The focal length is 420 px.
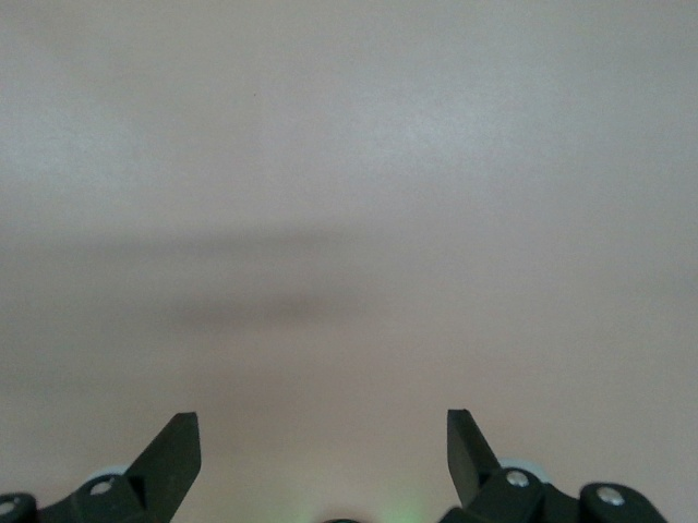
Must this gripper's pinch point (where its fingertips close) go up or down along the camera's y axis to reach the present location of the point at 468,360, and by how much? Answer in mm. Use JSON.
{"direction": "down", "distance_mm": 84}

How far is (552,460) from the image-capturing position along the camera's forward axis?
656 mm

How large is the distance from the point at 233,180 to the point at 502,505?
21.57 inches

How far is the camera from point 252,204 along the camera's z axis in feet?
1.919

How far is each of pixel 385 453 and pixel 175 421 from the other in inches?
23.26

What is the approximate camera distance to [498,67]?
1.757 feet

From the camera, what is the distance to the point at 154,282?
0.613m

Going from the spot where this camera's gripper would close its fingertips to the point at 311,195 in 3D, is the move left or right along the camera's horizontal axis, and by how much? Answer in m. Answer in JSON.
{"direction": "left", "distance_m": 0.045}

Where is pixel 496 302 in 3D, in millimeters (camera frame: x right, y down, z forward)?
(208, 56, 604)

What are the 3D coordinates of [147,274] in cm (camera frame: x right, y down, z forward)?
(-29.6, 1.6, 61.0)

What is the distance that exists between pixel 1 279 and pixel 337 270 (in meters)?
0.499

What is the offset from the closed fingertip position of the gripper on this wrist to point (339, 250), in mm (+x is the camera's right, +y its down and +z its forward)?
(-6, -78, 432)

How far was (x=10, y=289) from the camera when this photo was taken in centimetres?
62.1

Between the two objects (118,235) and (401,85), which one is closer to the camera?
(401,85)

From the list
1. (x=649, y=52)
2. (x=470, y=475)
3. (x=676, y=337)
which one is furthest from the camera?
(x=676, y=337)

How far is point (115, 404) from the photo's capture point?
2.154 feet

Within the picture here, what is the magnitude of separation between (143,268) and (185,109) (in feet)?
0.765

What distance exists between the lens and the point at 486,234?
584 millimetres

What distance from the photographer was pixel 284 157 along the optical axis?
1.869 feet

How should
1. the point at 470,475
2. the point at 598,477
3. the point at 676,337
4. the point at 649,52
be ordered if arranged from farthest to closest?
the point at 598,477
the point at 676,337
the point at 649,52
the point at 470,475

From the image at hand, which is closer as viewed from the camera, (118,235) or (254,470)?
(118,235)

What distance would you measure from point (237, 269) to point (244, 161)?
152 mm

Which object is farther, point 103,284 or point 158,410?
point 158,410

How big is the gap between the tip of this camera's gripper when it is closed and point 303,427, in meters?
0.536

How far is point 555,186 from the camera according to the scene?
56.6 centimetres

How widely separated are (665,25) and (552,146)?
0.621ft

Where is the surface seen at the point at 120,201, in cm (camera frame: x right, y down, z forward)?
(-32.5, -8.7, 58.9)
